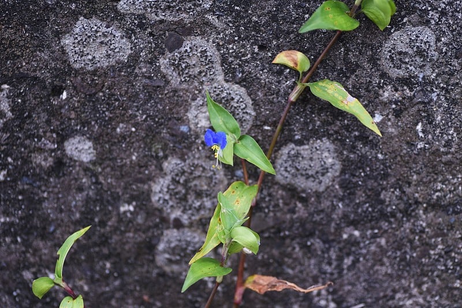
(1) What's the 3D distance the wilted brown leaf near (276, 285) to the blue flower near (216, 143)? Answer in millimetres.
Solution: 102 millimetres.
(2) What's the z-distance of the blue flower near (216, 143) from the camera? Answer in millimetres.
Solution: 362 millimetres.
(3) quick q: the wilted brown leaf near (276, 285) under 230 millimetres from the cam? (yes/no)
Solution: No.
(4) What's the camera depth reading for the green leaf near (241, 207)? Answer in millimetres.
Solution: 370 millimetres.
